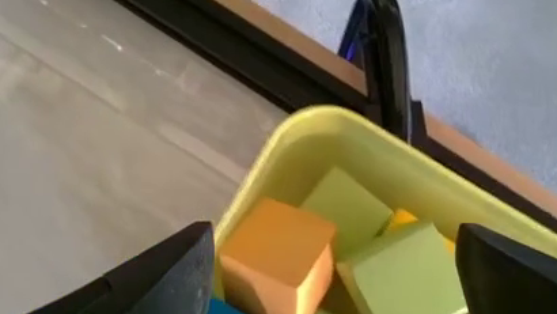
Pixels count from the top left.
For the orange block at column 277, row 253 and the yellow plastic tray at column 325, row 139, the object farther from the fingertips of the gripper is the yellow plastic tray.
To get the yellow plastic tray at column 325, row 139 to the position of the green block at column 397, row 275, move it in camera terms 2cm right, 4cm down and 2cm back.
